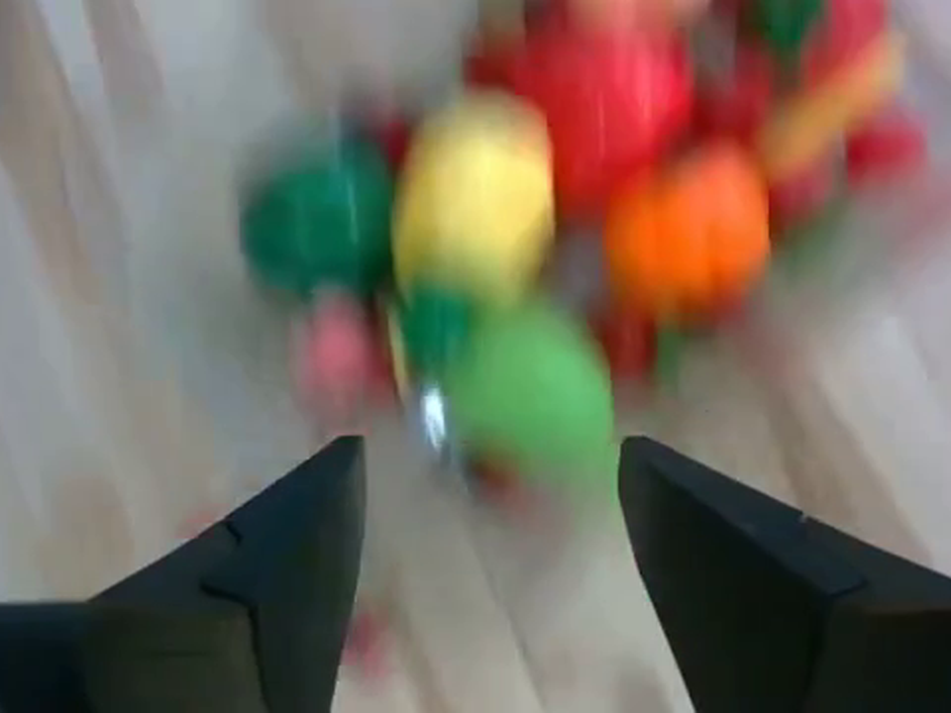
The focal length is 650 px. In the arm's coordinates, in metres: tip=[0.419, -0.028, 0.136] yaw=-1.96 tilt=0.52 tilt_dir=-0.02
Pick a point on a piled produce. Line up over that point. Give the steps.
Piled produce: pixel (533, 218)
Going straight down, the gripper lands at: (547, 451)
Error right in the image ≈ -0.001 m
Error up in the image ≈ 0.066 m
Image right, in the arm's axes = (cos(yaw), sin(yaw)) = (cos(-1.96), sin(-1.96)) = (-0.379, -0.925)
Image up, in the arm's axes = (-sin(yaw), cos(yaw)) = (0.925, -0.379)
Move = error right * image right + error up * image up = -0.001 * (-0.379, -0.925) + 0.066 * (0.925, -0.379) = (0.061, -0.024) m
Goal = tip + move = (0.419, -0.028) + (0.061, -0.024) = (0.480, -0.052) m
Distance to move = sqrt(0.061^2 + (-0.024)^2) = 0.066 m
Lined up before the move (within 0.02 m)? 0.066 >= 0.02, so no
